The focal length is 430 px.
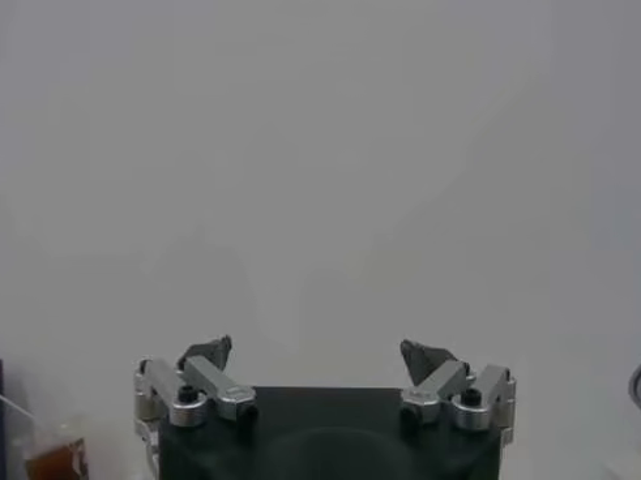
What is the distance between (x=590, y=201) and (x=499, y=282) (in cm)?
17.1

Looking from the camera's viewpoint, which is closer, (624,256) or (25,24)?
(624,256)

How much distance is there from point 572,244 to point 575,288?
63 millimetres

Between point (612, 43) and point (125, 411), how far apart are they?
0.91 meters

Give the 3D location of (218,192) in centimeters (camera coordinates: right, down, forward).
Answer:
(-15.9, -7.4, 66.4)

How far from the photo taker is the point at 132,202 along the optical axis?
67.4 cm

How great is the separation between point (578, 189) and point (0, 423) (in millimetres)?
951

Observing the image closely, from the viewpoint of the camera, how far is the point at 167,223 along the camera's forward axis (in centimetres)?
67.0

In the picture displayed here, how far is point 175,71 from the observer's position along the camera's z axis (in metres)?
0.66

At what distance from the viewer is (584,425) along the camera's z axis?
0.61 m

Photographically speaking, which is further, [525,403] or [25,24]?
[25,24]

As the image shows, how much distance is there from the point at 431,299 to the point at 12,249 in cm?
68.3

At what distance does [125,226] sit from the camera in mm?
675

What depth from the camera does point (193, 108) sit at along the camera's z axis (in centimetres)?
66.5

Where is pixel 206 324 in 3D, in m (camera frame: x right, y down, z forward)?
(-0.178, 0.131, 0.662)

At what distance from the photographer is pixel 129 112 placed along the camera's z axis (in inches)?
26.41

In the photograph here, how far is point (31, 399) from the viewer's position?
0.68 m

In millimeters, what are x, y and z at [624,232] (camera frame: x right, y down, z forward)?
(426, -10, 622)

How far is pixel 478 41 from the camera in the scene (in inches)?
25.26

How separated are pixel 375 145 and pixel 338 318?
26.4 cm
